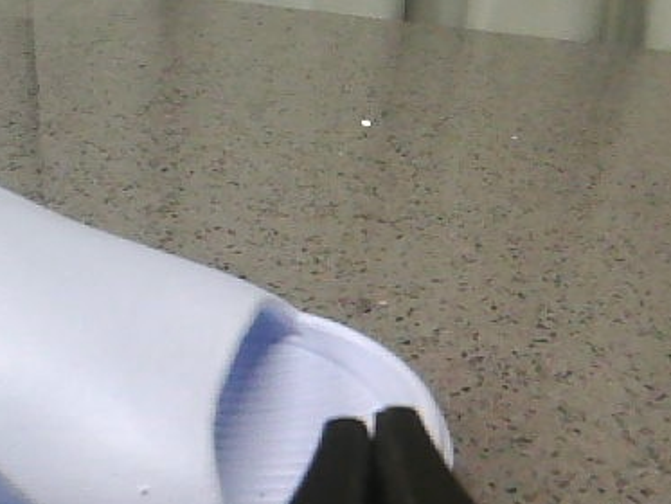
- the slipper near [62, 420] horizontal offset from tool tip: left by 2.2 inches
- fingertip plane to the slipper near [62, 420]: 1.5 inches
